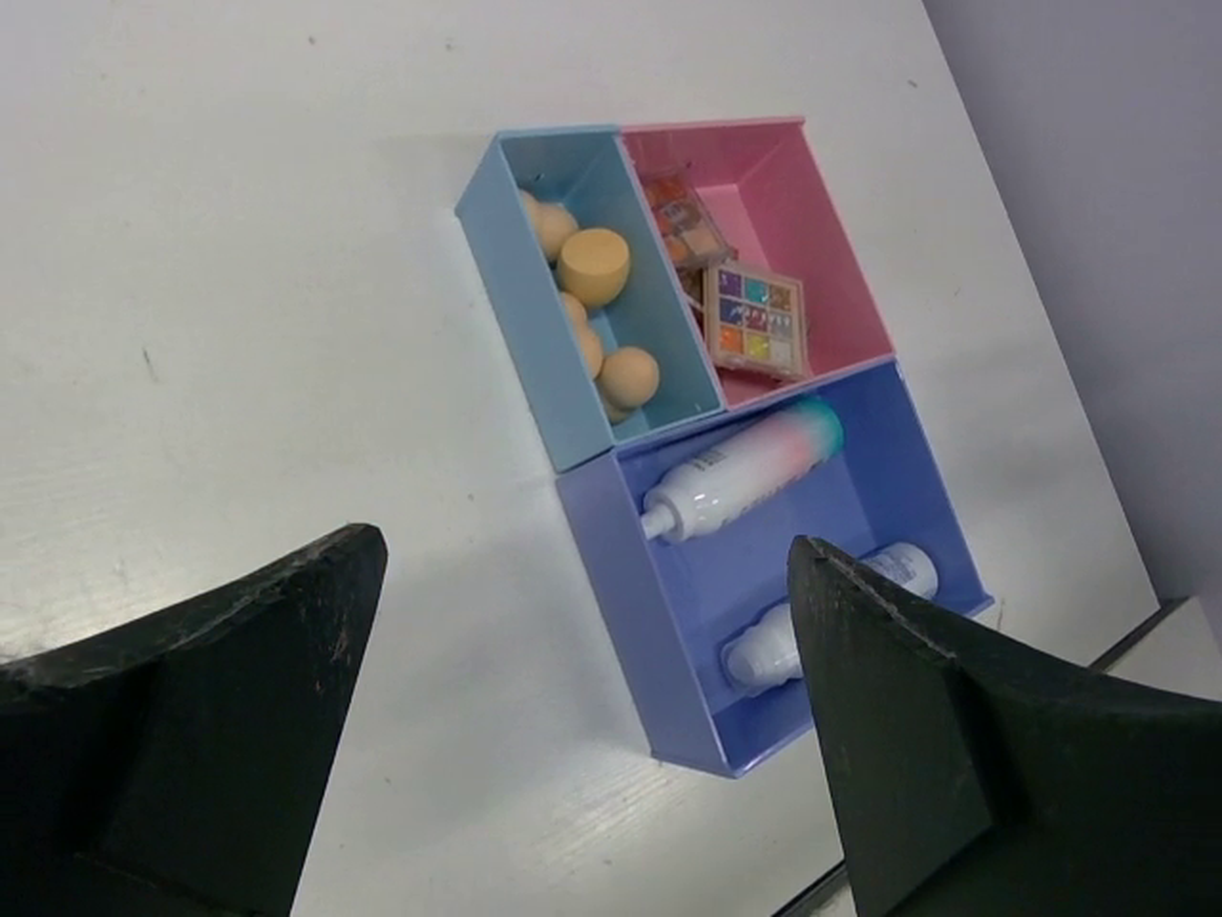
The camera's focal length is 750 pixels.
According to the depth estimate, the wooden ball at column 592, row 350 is 39.7 cm from the camera.
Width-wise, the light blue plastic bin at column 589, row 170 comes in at 9.8 cm.
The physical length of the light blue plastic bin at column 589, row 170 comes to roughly 17.9 cm.
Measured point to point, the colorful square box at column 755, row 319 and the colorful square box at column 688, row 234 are 6.8 cm apart.
